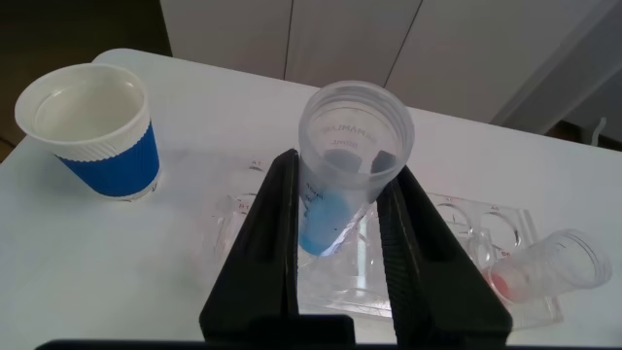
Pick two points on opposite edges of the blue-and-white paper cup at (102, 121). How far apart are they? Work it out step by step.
Real size ≈ 7.7 cm
Opposite edges: (67, 164), (138, 79)
Size in pixels = √((138 - 67)² + (164 - 79)²) = 111 px
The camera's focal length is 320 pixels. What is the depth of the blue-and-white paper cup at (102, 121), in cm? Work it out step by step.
Distance = focal length · real size / size in pixels = 320 · 7.7 / 111 = 22.2 cm
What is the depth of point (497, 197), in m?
0.331
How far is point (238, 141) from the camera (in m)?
0.325
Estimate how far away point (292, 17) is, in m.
1.021
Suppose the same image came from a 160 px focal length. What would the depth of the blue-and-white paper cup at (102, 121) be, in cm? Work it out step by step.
Distance = focal length · real size / size in pixels = 160 · 7.7 / 111 = 11.1 cm
